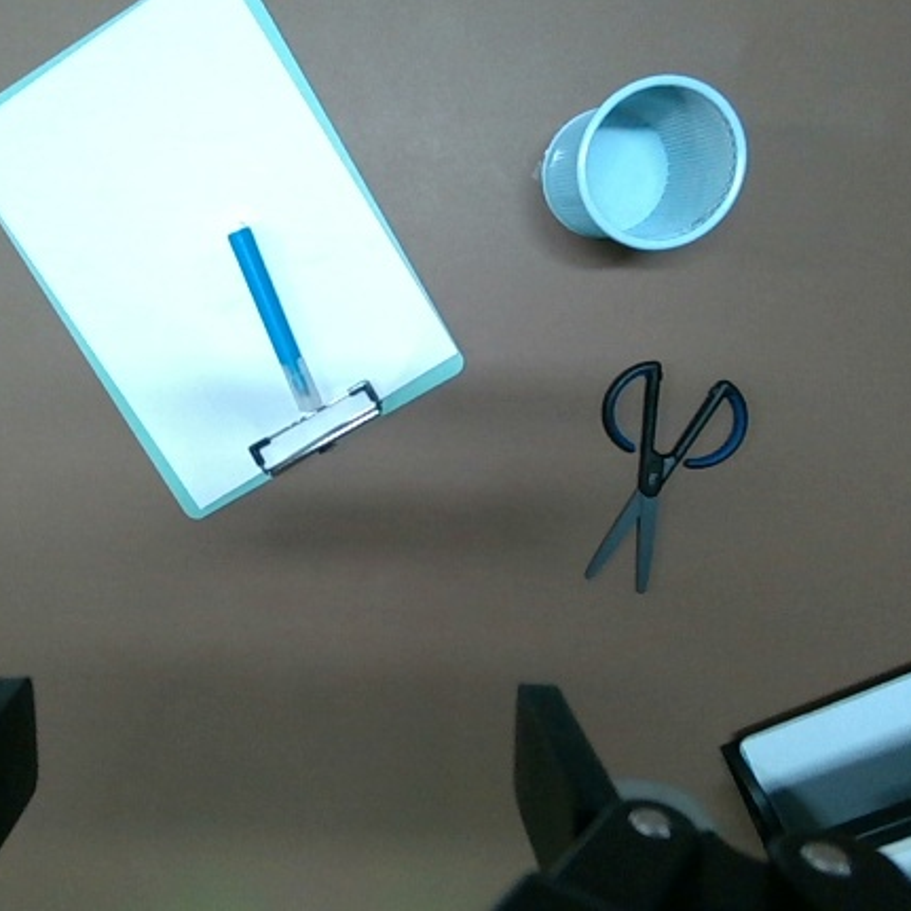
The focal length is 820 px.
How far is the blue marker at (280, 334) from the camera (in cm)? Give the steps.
Actual size ≈ 12.9 cm
Endpoints: (238, 231), (312, 411)
Size in the image = √((312 − 238)² + (411 − 231)²) = 195 px
Distance = focal length × actual size / size in the image = 820 × 12.9 / 195 = 54.2 cm
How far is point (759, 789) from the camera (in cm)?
58.5
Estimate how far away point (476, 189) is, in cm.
53.4
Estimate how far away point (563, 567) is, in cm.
58.0
